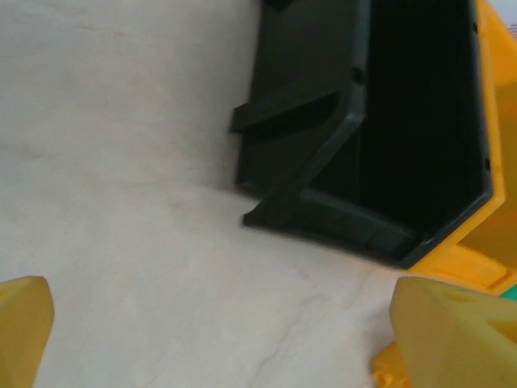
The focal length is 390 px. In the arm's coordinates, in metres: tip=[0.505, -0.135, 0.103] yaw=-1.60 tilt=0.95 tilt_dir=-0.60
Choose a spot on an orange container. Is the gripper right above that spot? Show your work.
Orange container: at (503, 230)
Going straight down, the gripper lands at: (102, 289)
Offset right in the image ~ 0.287 m
Offset up in the image ~ 0.034 m
Image right, in the arm's axes = (cos(yaw), sin(yaw)) = (cos(-1.60), sin(-1.60)) = (-0.029, -1.000)
Image up, in the arm's axes = (-sin(yaw), cos(yaw)) = (1.000, -0.029)
Move = offset right * image right + offset up * image up = 0.287 * (-0.029, -1.000) + 0.034 * (1.000, -0.029) = (0.026, -0.288) m
Goal = tip + move = (0.505, -0.135) + (0.026, -0.288) = (0.531, -0.423) m
Distance to move = sqrt(0.026**2 + (-0.288)**2) = 0.289 m
Lined up (within 0.02 m)? 0.289 >= 0.02, so no
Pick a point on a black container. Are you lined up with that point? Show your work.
Black container: at (360, 121)
Going straight down, the gripper lands at: (102, 289)
Offset right in the image ~ 0.063 m
Offset up in the image ~ 0.059 m
Image right, in the arm's axes = (cos(yaw), sin(yaw)) = (cos(-1.60), sin(-1.60)) = (-0.029, -1.000)
Image up, in the arm's axes = (-sin(yaw), cos(yaw)) = (1.000, -0.029)
Move = offset right * image right + offset up * image up = 0.063 * (-0.029, -1.000) + 0.059 * (1.000, -0.029) = (0.057, -0.065) m
Goal = tip + move = (0.505, -0.135) + (0.057, -0.065) = (0.562, -0.200) m
Distance to move = sqrt(0.057**2 + (-0.065)**2) = 0.086 m
Lined up (within 0.02 m)? 0.086 >= 0.02, so no
